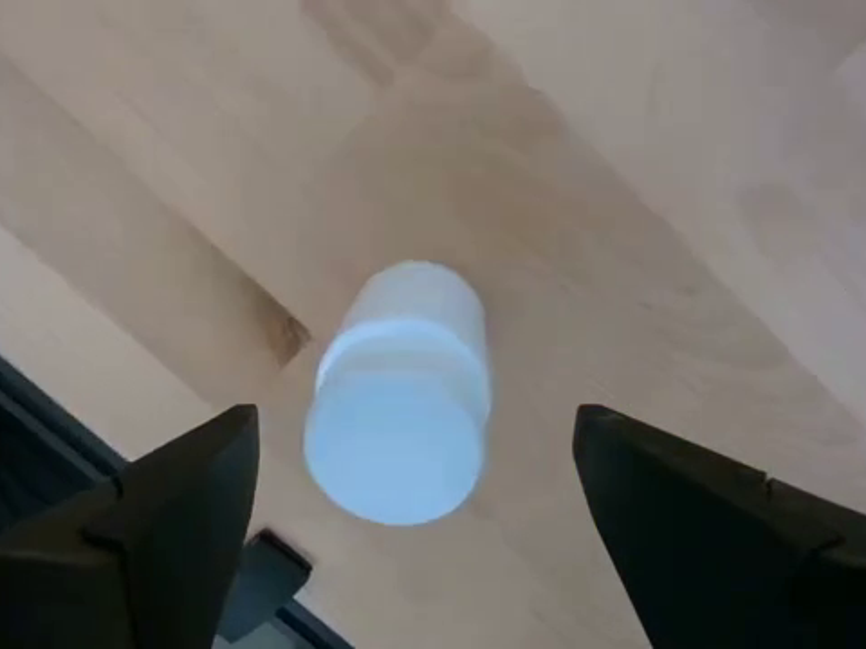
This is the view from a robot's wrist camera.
Relative to the camera, the upright bottle at pixel (401, 413) sits at a depth of 11 centimetres.
